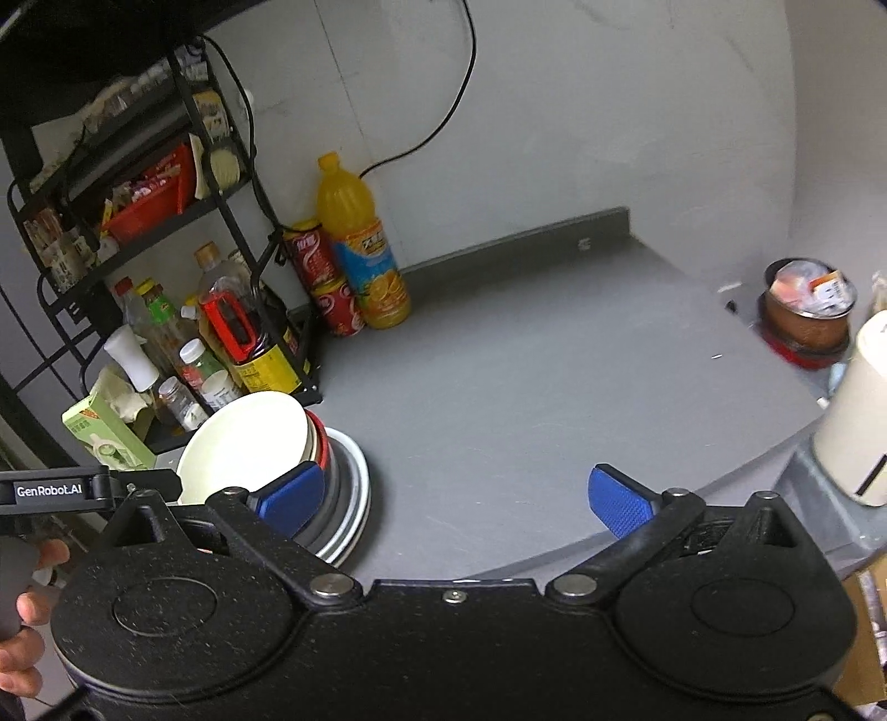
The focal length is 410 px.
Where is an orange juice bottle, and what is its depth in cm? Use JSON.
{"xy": [346, 208], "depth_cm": 52.5}
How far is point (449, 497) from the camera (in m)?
0.397
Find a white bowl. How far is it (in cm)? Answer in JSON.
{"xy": [250, 441], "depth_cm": 37.8}
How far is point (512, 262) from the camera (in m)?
0.700
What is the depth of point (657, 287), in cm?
55.8
